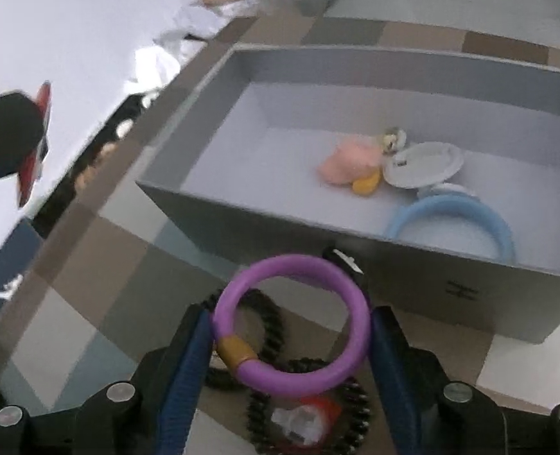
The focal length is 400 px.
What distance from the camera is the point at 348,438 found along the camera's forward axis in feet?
0.455

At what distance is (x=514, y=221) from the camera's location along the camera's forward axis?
16.1cm

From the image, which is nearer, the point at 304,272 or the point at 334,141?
the point at 304,272

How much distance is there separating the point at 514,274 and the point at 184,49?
1.078 meters

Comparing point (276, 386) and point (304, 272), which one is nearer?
point (276, 386)

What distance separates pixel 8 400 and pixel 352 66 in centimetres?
29.5

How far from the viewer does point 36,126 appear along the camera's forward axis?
3.49 inches

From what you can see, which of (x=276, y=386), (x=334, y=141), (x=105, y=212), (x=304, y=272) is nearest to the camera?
(x=276, y=386)

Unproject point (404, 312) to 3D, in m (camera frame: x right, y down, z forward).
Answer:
(0.053, 0.037, 0.161)

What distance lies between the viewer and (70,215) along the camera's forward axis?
272 mm

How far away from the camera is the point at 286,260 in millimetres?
132

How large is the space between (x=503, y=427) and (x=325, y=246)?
8.5 cm

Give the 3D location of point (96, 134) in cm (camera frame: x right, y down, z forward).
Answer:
(-50.9, -25.2, 98.8)

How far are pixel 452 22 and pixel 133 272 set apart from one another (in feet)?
3.373

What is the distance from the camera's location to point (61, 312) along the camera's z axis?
0.740ft

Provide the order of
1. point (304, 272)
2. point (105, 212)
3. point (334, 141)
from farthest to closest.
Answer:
1. point (105, 212)
2. point (334, 141)
3. point (304, 272)

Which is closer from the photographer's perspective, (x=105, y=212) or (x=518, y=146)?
(x=518, y=146)

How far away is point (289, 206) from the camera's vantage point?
0.210m

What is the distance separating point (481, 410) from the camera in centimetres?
6.8

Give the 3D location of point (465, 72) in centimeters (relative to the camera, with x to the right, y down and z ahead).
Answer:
(8.2, -6.8, 15.2)

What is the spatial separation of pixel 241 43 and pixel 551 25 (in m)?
0.950

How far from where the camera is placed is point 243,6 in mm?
984

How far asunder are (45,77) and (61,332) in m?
0.887
